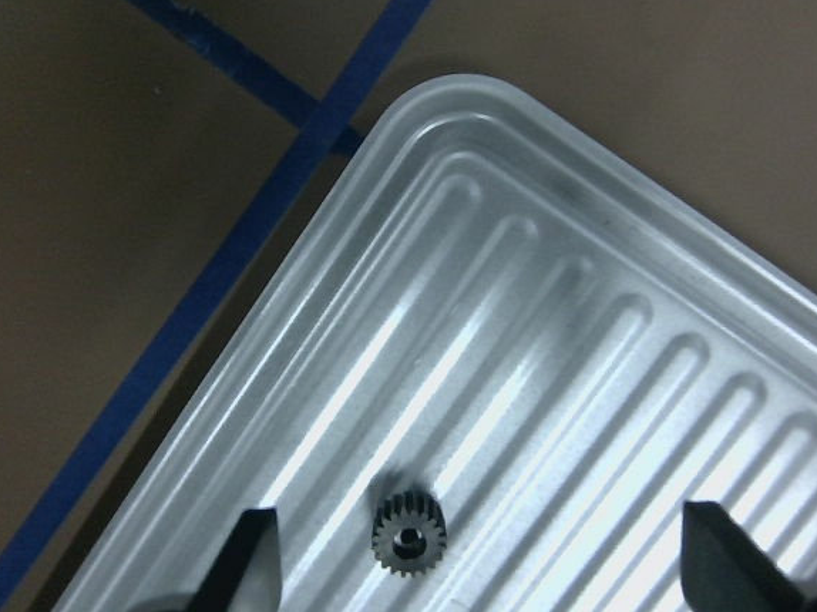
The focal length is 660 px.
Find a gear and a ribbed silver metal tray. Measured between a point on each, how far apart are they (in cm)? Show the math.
Gear: at (410, 527), depth: about 18.5 cm
Ribbed silver metal tray: at (501, 325), depth: about 19.0 cm
Difference in the image plane: about 6.2 cm
Depth difference = 19.0 - 18.5 = 0.5 cm
Total distance = sqrt(difference in the image plane^2 + depth difference^2) = sqrt(6.2^2 + 0.5^2) = 6.2 cm
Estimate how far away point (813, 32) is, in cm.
18.2
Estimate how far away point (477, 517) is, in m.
0.195
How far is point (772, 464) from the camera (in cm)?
19.0
